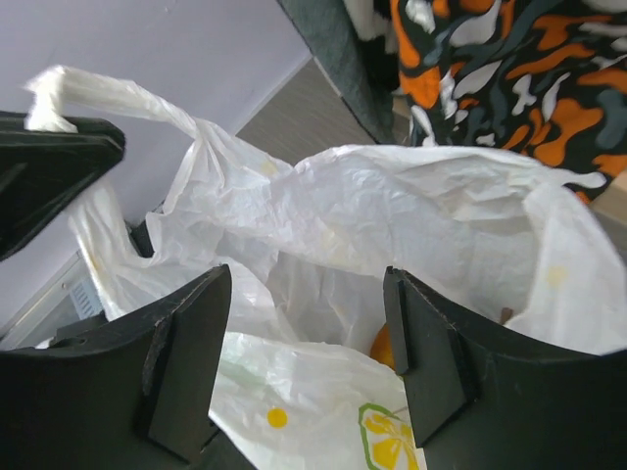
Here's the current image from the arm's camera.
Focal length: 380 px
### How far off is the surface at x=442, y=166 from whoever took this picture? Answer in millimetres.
232 mm

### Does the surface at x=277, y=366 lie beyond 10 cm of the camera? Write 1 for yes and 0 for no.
1

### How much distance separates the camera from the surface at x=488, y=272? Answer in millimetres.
298 mm

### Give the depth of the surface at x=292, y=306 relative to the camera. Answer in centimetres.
38 cm

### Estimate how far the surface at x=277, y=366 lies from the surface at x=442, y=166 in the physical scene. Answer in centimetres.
15 cm

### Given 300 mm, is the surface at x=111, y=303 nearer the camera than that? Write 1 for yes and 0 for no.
1

